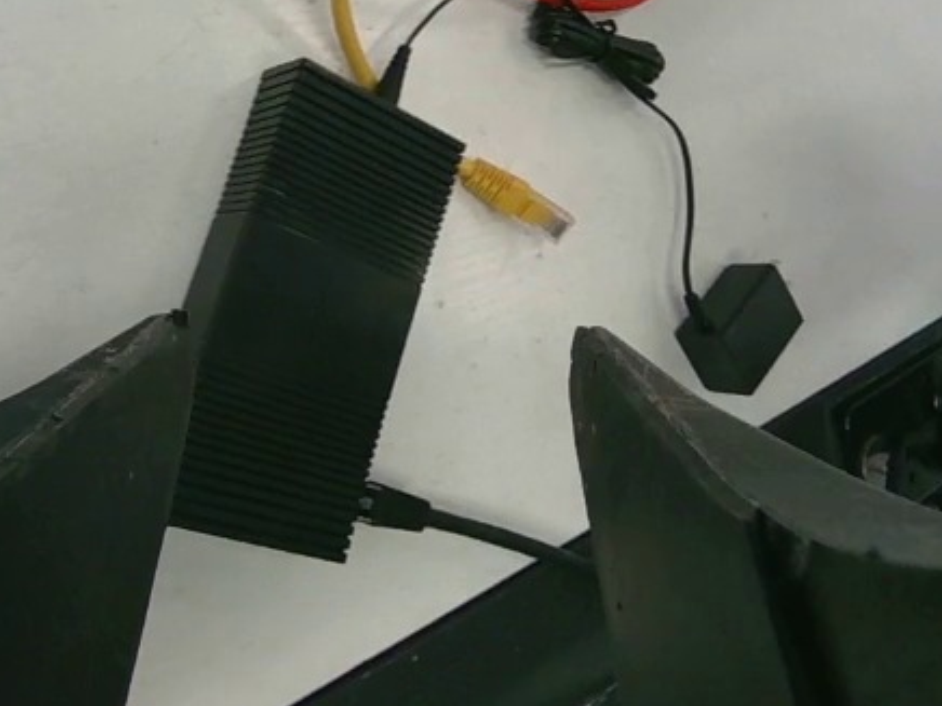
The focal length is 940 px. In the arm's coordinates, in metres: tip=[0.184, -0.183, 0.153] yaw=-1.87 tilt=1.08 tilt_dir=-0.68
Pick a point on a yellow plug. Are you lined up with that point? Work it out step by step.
Yellow plug: at (513, 199)
Where the gripper would land if lowered straight down: (104, 321)
Gap right in the image ≈ 0.141 m
Gap up in the image ≈ 0.044 m
Image right, in the arm's axes = (cos(yaw), sin(yaw)) = (cos(-1.87), sin(-1.87)) = (-0.295, -0.956)
Image up, in the arm's axes = (-sin(yaw), cos(yaw)) = (0.956, -0.295)
Move = gap right × image right + gap up × image up = 0.141 × (-0.295, -0.956) + 0.044 × (0.956, -0.295) = (0.000, -0.148) m
New position = tip + move = (0.184, -0.183) + (0.000, -0.148) = (0.184, -0.331) m
Distance to move = √(0.000² + (-0.148)²) = 0.148 m
Lined up (within 0.02 m)? 0.148 ≥ 0.02, so no
